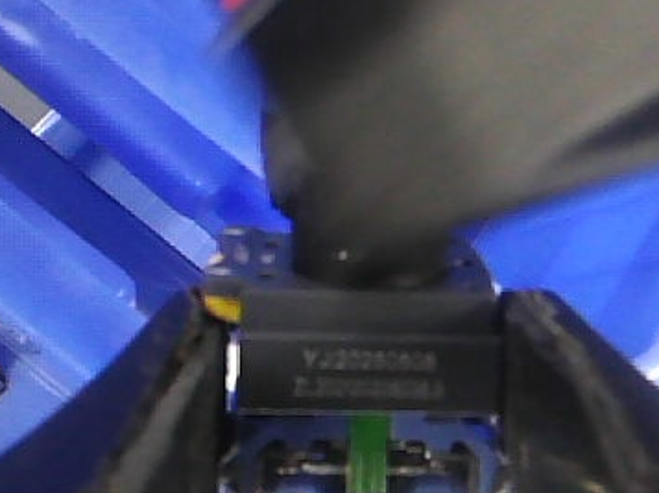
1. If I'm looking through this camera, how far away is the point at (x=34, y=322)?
6.7 inches
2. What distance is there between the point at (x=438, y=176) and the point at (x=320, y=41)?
0.8 inches
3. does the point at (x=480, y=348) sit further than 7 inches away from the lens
no
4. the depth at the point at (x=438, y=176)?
4.0 inches
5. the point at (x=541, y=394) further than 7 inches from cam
no
